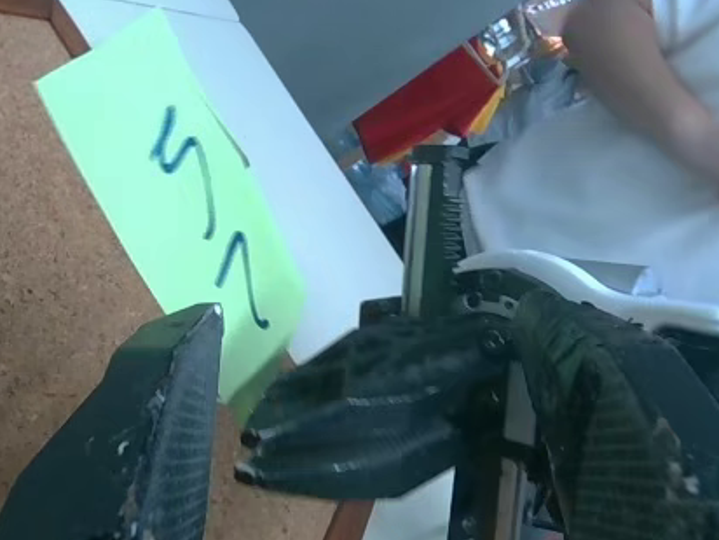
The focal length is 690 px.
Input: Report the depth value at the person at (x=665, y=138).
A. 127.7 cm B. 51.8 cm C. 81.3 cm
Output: C. 81.3 cm
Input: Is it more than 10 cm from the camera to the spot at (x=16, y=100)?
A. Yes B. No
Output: A. Yes
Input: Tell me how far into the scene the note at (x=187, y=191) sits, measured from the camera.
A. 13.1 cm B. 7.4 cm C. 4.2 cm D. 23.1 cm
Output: A. 13.1 cm
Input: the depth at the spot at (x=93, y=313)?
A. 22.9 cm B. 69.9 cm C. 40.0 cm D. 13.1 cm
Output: A. 22.9 cm
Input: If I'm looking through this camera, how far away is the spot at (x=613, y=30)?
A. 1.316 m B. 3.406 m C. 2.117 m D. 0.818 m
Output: D. 0.818 m
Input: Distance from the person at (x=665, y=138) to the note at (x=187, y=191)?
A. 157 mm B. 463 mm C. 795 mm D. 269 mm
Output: C. 795 mm
